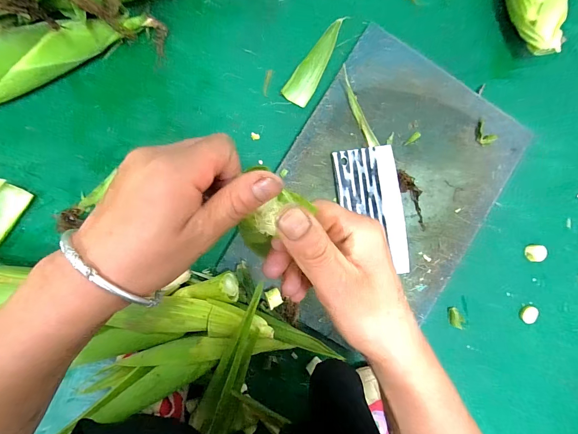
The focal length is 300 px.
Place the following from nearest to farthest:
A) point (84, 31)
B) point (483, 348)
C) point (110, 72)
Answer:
point (84, 31) < point (110, 72) < point (483, 348)

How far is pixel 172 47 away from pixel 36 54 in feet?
0.541

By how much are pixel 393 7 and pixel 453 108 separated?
185 millimetres

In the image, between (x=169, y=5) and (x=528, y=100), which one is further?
(x=528, y=100)

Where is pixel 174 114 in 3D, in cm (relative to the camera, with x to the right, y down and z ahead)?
(-16.8, -15.1, 44.7)

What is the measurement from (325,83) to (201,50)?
193mm

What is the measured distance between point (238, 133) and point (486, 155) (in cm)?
38.2

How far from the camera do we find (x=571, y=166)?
0.497 metres

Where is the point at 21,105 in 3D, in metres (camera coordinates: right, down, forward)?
(-0.372, -0.155, 0.423)

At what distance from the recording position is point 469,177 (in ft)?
1.530

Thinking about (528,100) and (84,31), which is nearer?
(84,31)

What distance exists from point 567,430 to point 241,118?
747mm

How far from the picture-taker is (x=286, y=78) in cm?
45.8

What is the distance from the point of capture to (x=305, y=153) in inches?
17.49

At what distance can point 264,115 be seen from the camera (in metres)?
0.458

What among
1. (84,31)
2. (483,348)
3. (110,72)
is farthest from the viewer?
(483,348)

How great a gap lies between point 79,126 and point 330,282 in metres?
0.451

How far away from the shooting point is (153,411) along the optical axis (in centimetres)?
37.1

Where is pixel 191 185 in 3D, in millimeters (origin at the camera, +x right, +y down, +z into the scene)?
(-51, -16, 158)

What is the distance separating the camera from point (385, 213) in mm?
448

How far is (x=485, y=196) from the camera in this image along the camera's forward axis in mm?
470

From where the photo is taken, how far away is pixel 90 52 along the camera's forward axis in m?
0.411
